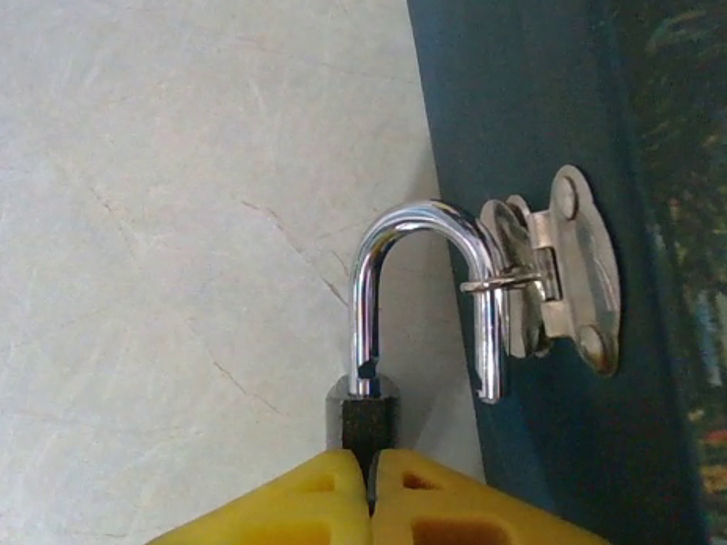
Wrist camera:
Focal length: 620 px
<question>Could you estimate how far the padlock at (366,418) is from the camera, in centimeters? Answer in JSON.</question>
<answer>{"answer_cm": 9.7}</answer>
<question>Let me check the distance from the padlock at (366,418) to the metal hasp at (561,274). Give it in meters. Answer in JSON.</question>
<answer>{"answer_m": 0.039}</answer>
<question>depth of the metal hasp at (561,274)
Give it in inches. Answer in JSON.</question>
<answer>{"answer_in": 3.0}</answer>
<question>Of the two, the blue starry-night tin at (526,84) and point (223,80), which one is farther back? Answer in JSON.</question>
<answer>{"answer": "point (223,80)"}</answer>
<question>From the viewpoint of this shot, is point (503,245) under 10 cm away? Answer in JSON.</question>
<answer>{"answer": true}</answer>
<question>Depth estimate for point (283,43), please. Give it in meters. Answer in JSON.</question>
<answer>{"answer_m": 0.128}</answer>
